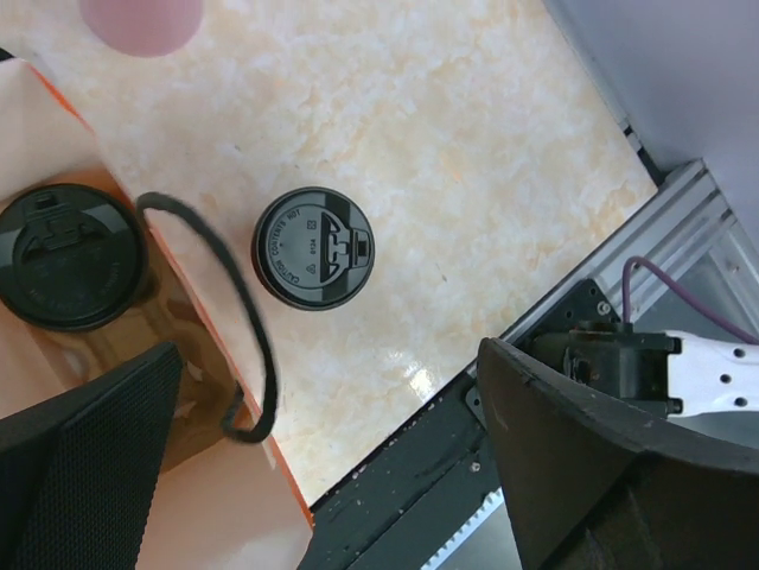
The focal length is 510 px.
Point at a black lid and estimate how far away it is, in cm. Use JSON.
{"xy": [314, 249], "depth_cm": 36.1}
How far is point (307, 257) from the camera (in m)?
0.359
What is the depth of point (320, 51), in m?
0.492
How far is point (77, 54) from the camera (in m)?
0.436
